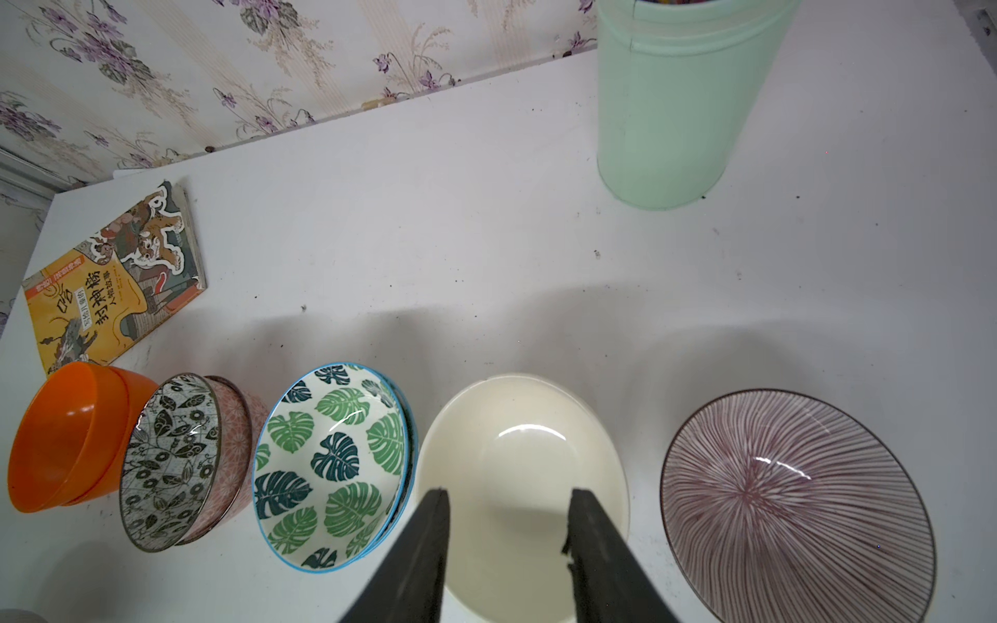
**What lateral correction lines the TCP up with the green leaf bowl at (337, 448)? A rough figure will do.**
Left: 13cm.

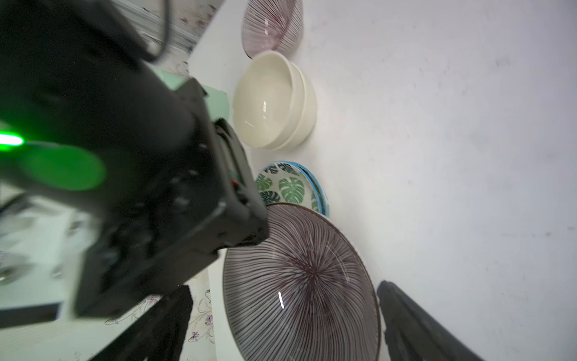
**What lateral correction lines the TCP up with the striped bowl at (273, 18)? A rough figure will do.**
Left: 2cm.

